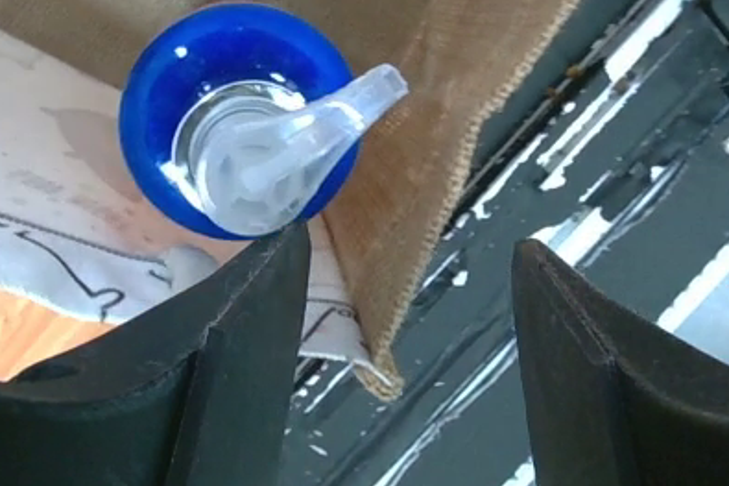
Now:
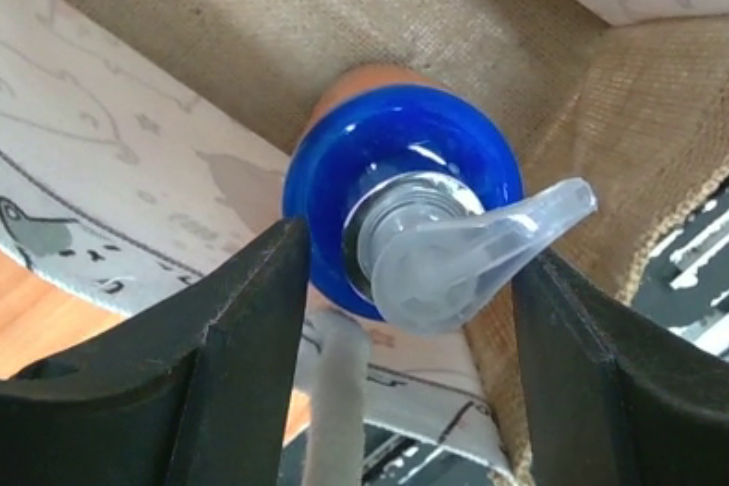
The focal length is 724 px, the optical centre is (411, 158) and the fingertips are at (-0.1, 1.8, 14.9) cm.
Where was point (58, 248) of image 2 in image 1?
out of view
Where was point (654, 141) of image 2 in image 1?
[487, 41]
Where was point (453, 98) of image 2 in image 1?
[285, 16]
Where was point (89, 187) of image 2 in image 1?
out of view
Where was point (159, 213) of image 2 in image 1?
out of view
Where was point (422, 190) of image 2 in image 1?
[248, 99]
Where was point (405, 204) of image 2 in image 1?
[230, 113]
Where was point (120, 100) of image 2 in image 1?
out of view
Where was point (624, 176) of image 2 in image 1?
[460, 76]
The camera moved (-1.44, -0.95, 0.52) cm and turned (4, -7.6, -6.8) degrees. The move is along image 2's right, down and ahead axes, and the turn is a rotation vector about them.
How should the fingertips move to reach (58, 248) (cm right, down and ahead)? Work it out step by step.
Same point in image 1: out of view, so can't triangulate
Depth by eye ≈ 14.3 cm
Right of the camera = (x - centre x) × depth / focal length = (58 - 411) × 14.3 / 724 = -7.0 cm
Down from the camera = (y - centre y) × depth / focal length = (248 - 158) × 14.3 / 724 = 1.8 cm
From the fingertips = (right, down, depth) - fingertips = (-7.0, 1.8, 14.3) - (-0.1, 1.8, 14.9) = (-6.9, 0.0, -0.6) cm
Is that point where the fingertips would close? no
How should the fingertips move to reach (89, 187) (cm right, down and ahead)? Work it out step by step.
Same point in image 1: out of view, so can't triangulate
Depth by eye ≈ 16.8 cm
Right of the camera = (x - centre x) × depth / focal length = (89 - 411) × 16.8 / 724 = -7.5 cm
Down from the camera = (y - centre y) × depth / focal length = (187 - 158) × 16.8 / 724 = 0.7 cm
From the fingertips = (right, down, depth) - fingertips = (-7.5, 0.7, 16.8) - (-0.1, 1.8, 14.9) = (-7.4, -1.1, 1.9) cm
Is that point where the fingertips would close? no
